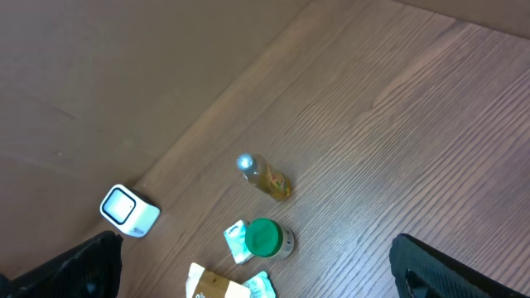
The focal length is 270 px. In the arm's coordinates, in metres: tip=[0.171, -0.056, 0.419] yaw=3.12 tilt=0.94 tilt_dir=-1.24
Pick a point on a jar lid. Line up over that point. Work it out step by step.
Jar lid: pixel (263, 236)
Spot straight below the gripper: (371, 266)
Error right in the image ≈ -0.164 m
Error up in the image ≈ 0.047 m
Image right, in the arm's axes = (cos(yaw), sin(yaw)) = (cos(3.12), sin(3.12)) = (-1.000, 0.022)
Image up, in the arm's axes = (-sin(yaw), cos(yaw)) = (-0.022, -1.000)
Move = error right × image right + error up × image up = -0.164 × (-1.000, 0.022) + 0.047 × (-0.022, -1.000) = (0.163, -0.051) m
Target = tip + move = (0.171, -0.056) + (0.163, -0.051) = (0.334, -0.107) m
Distance to move = √(0.163² + (-0.051)²) = 0.171 m
Lined up before moving (within 0.02 m)? 0.171 ≥ 0.02, so no
